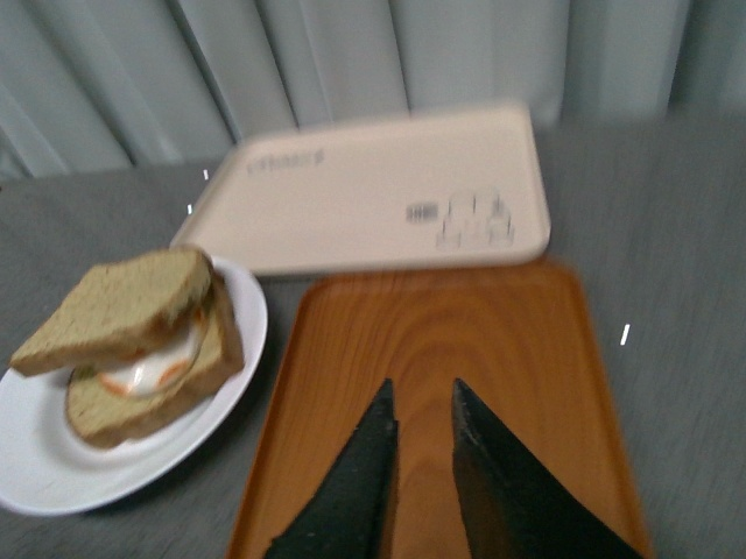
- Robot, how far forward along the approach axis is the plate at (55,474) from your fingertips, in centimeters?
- 11.7 centimeters.
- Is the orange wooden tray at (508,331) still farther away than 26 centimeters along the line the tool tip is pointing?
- Nope.
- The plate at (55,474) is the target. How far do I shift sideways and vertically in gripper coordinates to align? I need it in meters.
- Left 0.212 meters; down 0.183 meters.
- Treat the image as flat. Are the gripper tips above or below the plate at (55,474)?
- Above.
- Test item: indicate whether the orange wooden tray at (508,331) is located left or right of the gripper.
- Right.
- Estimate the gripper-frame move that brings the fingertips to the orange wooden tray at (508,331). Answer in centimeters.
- Right 8.7 centimeters; down 12.4 centimeters; forward 19.3 centimeters.
